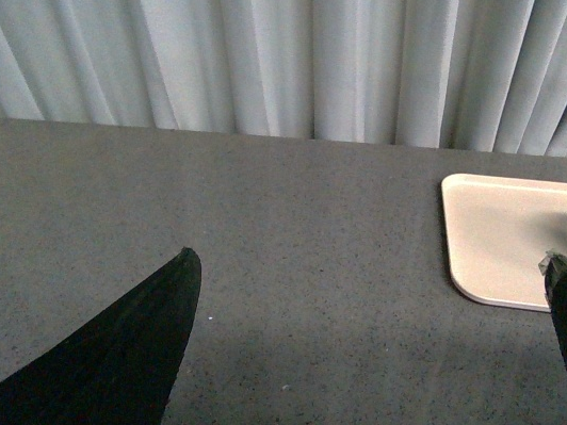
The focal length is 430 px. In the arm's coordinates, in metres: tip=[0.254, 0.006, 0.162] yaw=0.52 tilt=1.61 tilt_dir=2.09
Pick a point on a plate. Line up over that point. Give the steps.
Plate: at (502, 234)
Spot straight below the gripper: below the image
Offset right in the image ≈ 0.198 m
Offset up in the image ≈ 0.327 m
Image right, in the arm's axes = (cos(yaw), sin(yaw)) = (cos(0.52), sin(0.52)) = (0.868, 0.497)
Image up, in the arm's axes = (-sin(yaw), cos(yaw)) = (-0.497, 0.868)
Move = offset right × image right + offset up × image up = 0.198 × (0.868, 0.497) + 0.327 × (-0.497, 0.868) = (0.009, 0.382) m
New position = tip + move = (0.254, 0.006) + (0.009, 0.382) = (0.263, 0.388) m
Length of the move = √(0.009² + 0.382²) = 0.382 m
Lined up already (within 0.02 m)? 0.382 ≥ 0.02, so no
